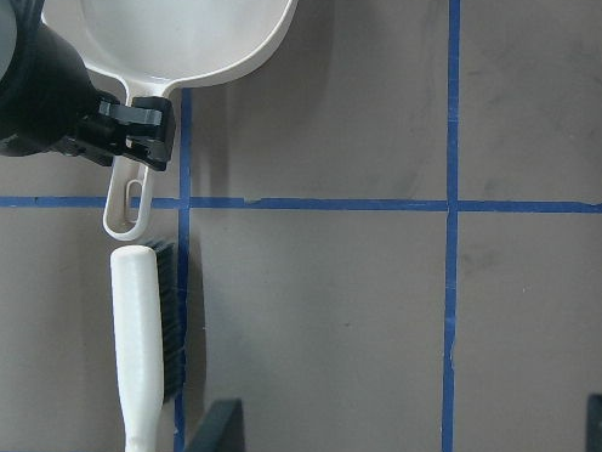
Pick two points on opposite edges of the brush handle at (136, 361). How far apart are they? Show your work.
Physical size ~ 3.5 cm
Edges: (117, 362), (162, 360)
Size in pixels = sqrt((162 - 117)**2 + (362 - 360)**2) = 45 px
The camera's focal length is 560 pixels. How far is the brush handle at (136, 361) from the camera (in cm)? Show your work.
Depth = focal length * physical size / size in pixels = 560 * 3.5 / 45 = 43.6 cm
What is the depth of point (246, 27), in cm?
51.0
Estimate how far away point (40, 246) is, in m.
0.52
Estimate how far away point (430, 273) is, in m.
0.51
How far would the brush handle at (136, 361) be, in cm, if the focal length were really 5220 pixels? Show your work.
Depth = focal length * physical size / size in pixels = 5220 * 3.5 / 45 = 406.0 cm
